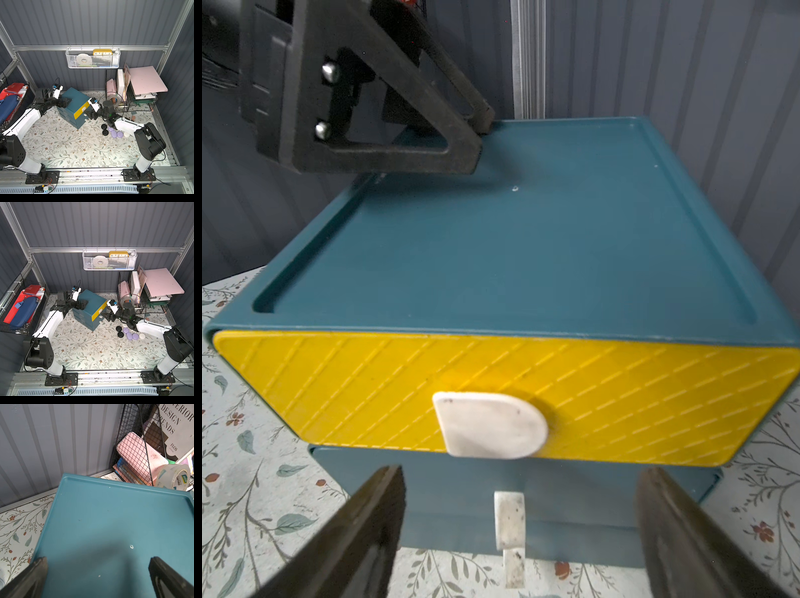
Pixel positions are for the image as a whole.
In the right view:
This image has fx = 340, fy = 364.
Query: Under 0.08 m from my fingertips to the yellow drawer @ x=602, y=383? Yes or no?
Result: Yes.
